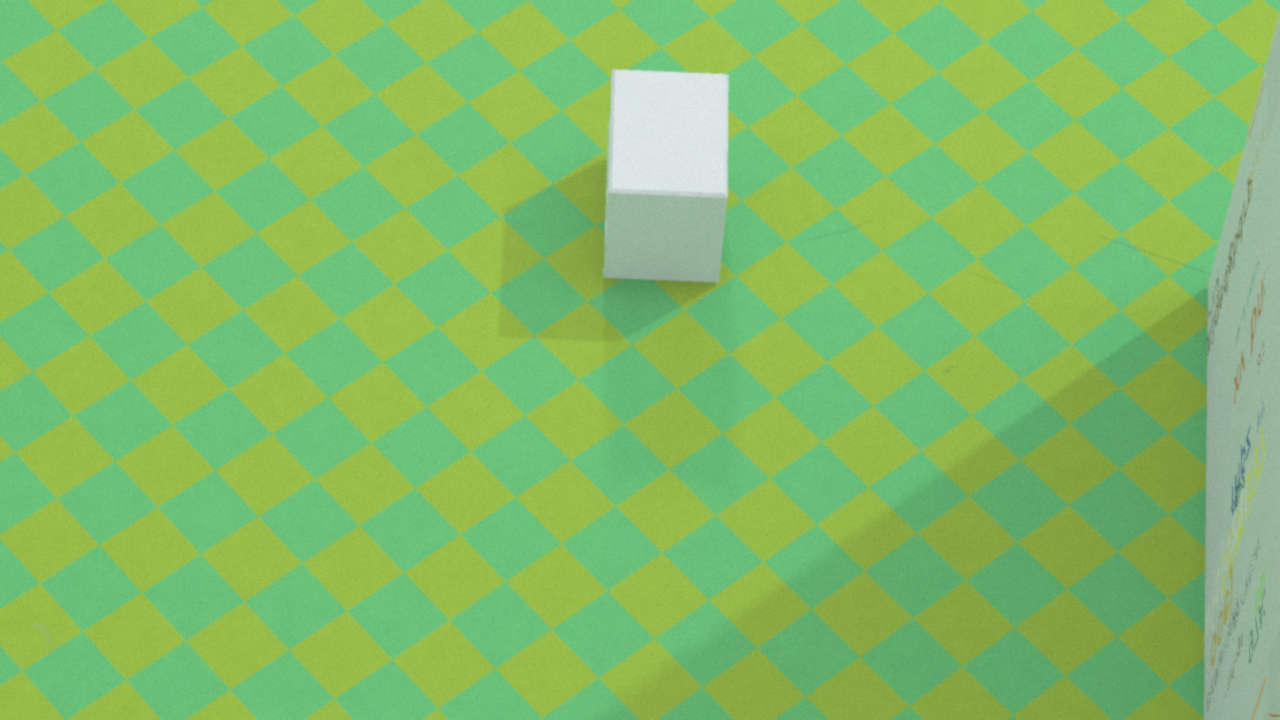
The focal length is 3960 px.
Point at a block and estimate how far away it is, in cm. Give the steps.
Position in the image: (666, 176)
Opposite edges: (663, 279), (671, 72)
Span in pixels = √((671 − 663)² + (279 − 72)²) = 207 px
Physical span ≈ 5.8 cm
Depth = focal length × physical span / span in pixels = 3960 × 5.8 / 207 = 111.0 cm
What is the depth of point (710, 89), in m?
1.115
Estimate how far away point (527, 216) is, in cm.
113.7
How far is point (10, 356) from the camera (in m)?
1.100
